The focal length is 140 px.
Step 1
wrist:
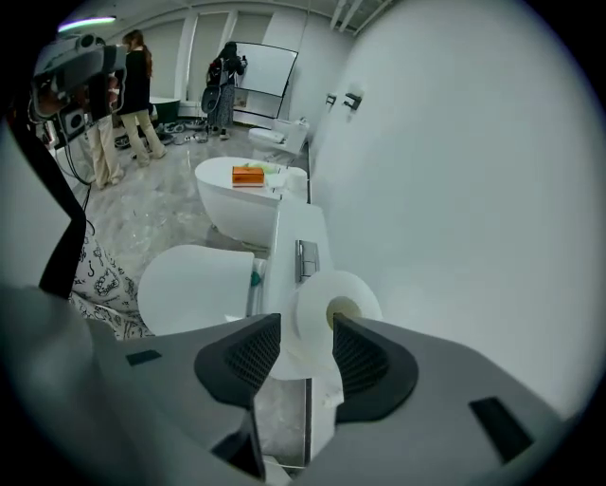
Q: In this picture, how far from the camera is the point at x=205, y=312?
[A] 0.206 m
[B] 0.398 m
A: [B] 0.398 m
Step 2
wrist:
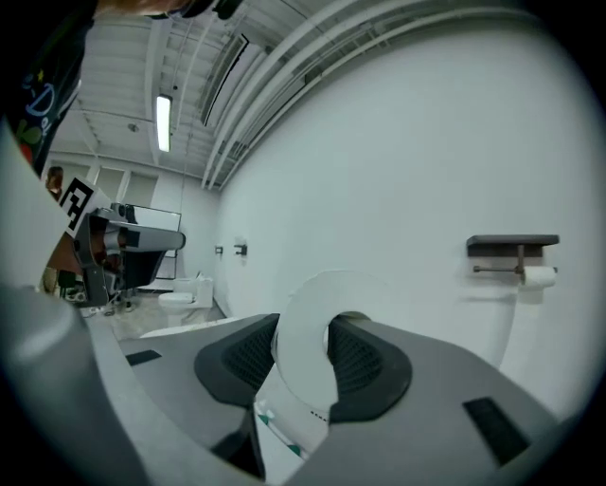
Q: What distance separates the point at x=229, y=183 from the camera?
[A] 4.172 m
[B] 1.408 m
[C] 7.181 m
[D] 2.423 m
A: [D] 2.423 m
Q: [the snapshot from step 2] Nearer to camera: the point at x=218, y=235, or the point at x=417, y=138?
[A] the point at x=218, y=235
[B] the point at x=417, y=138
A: [B] the point at x=417, y=138
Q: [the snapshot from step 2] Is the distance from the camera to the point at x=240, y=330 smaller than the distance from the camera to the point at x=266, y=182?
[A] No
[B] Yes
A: [B] Yes
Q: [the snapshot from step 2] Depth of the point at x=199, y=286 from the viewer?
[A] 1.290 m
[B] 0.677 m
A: [A] 1.290 m
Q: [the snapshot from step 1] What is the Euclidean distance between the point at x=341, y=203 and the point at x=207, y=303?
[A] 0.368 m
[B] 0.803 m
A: [B] 0.803 m
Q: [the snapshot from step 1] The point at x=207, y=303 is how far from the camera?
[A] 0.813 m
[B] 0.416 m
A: [B] 0.416 m
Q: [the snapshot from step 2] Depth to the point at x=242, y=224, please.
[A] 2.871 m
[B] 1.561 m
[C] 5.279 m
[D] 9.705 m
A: [B] 1.561 m
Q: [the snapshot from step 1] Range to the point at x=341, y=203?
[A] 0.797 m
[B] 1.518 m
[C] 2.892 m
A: [A] 0.797 m
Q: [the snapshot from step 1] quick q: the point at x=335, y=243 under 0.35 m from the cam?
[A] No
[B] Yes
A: [A] No
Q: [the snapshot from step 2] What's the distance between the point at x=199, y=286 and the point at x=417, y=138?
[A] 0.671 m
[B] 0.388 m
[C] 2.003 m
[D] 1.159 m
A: [C] 2.003 m
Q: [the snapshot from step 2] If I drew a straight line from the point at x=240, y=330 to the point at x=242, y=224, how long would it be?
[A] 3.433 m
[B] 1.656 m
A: [B] 1.656 m
